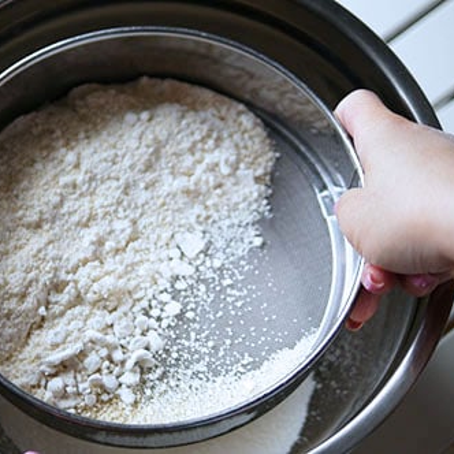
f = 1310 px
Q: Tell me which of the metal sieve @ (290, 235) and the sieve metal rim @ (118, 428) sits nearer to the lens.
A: sieve metal rim
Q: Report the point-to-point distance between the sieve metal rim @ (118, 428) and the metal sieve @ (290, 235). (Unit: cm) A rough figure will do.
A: 16
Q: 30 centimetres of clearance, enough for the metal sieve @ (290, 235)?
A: Yes
